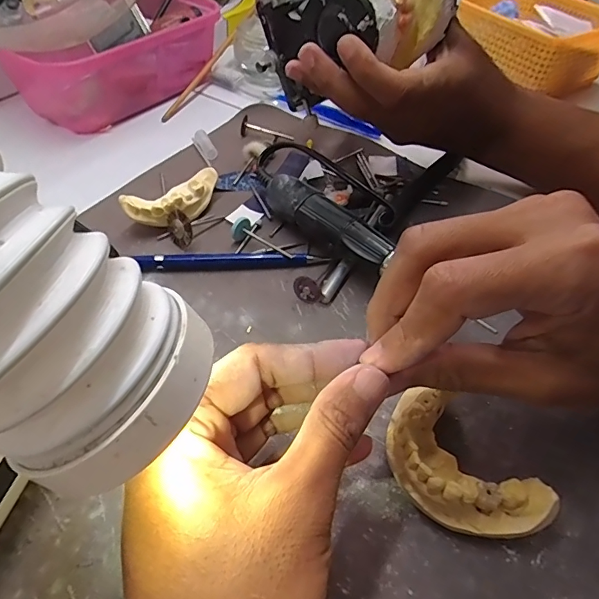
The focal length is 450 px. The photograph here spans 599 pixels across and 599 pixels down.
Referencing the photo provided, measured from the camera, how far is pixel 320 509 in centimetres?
12.9

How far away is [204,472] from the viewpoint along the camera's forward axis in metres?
0.134

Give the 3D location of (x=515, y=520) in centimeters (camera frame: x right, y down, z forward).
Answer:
(8.9, 9.1, 18.5)

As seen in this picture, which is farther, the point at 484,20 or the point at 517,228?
the point at 484,20

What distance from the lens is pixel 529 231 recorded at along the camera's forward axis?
0.150m

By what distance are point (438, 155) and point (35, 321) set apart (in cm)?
33.8

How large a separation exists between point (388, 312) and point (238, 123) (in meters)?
0.290

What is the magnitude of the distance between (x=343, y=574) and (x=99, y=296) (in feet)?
0.495

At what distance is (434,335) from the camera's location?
14.6 centimetres

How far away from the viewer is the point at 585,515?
0.667ft

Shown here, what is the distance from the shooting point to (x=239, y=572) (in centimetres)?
11.5

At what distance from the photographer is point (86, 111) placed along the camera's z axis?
382 millimetres

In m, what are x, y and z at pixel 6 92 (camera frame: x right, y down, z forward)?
(-0.272, -0.191, 0.416)

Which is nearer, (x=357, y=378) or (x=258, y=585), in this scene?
(x=258, y=585)

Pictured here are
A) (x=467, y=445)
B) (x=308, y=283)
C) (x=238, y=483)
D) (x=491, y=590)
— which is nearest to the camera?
(x=238, y=483)

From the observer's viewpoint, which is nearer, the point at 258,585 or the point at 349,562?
the point at 258,585

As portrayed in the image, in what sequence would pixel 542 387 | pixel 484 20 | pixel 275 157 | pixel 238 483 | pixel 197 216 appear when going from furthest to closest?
1. pixel 484 20
2. pixel 275 157
3. pixel 197 216
4. pixel 542 387
5. pixel 238 483

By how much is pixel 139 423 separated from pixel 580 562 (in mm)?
196

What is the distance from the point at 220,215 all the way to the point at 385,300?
187 millimetres

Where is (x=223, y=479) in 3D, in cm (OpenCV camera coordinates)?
(-2.3, 5.4, 13.5)

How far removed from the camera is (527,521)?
185mm

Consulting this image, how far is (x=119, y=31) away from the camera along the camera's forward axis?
37.6 cm

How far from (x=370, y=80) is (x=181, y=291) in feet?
0.542
